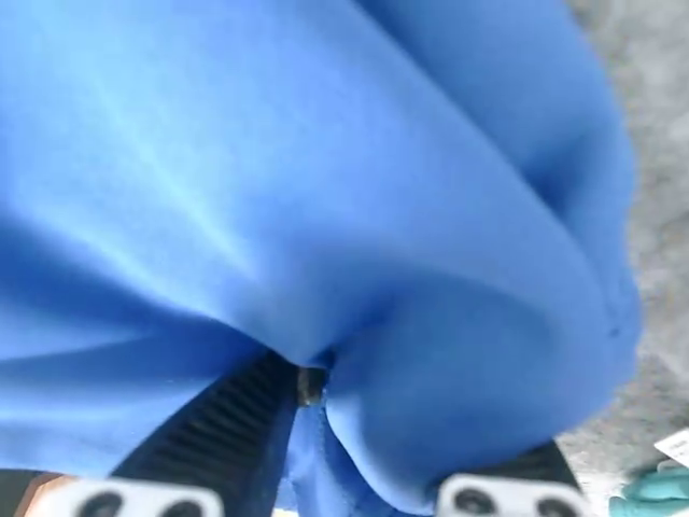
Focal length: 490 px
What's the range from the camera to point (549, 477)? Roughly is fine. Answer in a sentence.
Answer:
The picture puts point (549, 477) at a depth of 8 cm.
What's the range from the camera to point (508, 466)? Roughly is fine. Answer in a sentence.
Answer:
The picture puts point (508, 466) at a depth of 8 cm.
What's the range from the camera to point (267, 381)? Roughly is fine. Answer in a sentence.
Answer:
The picture puts point (267, 381) at a depth of 11 cm.
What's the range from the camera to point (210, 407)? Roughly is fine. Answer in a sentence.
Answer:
The picture puts point (210, 407) at a depth of 9 cm.
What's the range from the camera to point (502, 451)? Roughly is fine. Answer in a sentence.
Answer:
The picture puts point (502, 451) at a depth of 9 cm.
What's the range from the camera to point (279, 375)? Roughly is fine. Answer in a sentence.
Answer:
The picture puts point (279, 375) at a depth of 11 cm.
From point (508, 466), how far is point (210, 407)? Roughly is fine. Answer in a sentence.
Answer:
In the real scene, point (508, 466) and point (210, 407) are separated by 6 cm, point to point.
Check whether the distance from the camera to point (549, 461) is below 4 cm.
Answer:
no
